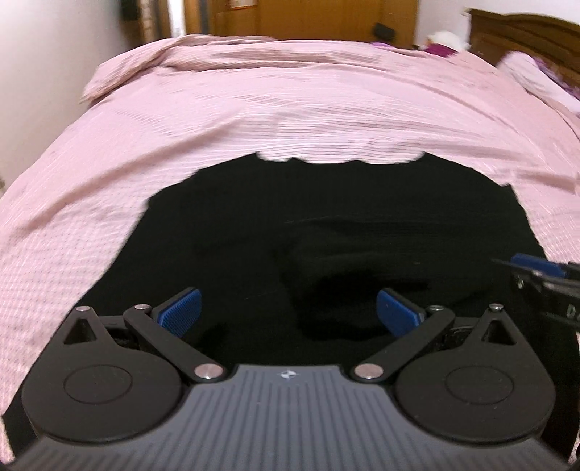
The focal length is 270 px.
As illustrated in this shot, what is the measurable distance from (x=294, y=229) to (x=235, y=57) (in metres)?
0.791

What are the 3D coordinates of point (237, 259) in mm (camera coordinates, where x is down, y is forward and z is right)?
(29, 240, -47)

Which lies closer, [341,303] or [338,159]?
[341,303]

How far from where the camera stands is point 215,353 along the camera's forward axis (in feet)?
0.594

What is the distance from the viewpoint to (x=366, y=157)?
1.229ft

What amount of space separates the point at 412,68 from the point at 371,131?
691 mm

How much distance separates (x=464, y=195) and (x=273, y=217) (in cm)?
25.6

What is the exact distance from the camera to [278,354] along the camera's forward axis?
182 mm

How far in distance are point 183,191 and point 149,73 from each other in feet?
2.526

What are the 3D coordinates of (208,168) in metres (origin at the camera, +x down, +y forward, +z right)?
(-0.077, 0.334, -0.104)

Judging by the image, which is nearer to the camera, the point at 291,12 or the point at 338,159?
the point at 338,159

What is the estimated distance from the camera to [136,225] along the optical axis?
238 mm

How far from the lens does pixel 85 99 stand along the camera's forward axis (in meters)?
0.670

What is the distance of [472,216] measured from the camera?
0.920 ft

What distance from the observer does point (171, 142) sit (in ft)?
1.195

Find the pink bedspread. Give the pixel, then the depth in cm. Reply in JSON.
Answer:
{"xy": [290, 120], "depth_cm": 42.6}

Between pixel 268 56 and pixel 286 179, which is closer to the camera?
pixel 286 179

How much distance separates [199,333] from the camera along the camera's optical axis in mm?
186
